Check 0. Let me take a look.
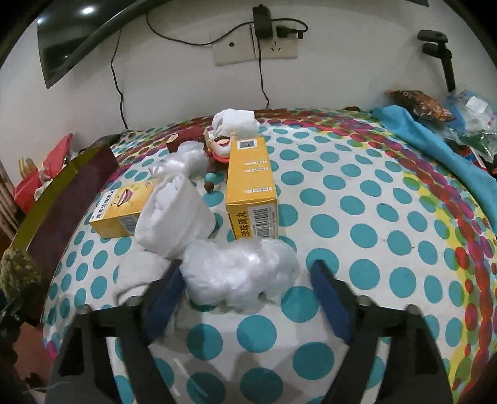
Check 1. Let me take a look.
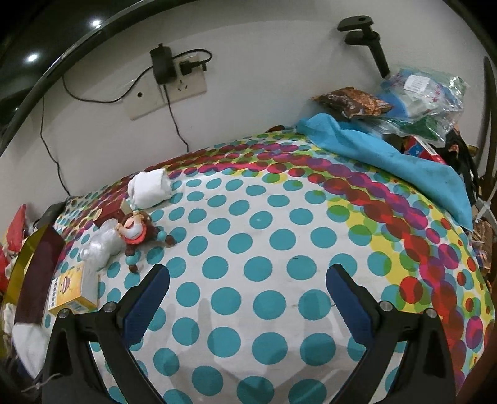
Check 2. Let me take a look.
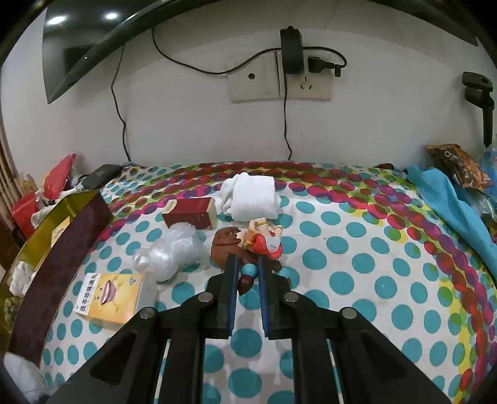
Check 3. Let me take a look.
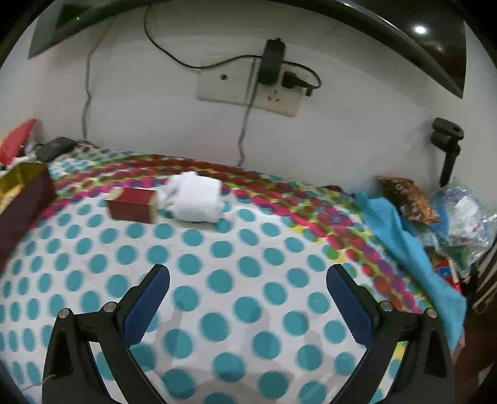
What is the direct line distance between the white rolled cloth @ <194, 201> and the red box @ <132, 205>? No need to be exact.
71 mm.
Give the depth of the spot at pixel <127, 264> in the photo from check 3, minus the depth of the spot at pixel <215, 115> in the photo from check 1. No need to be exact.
-193 mm.
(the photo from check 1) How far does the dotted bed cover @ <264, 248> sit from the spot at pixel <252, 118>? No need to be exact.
294 mm.
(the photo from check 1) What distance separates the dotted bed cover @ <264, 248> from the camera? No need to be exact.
171 mm.
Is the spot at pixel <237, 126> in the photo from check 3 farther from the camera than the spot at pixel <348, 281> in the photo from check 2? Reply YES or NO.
YES.
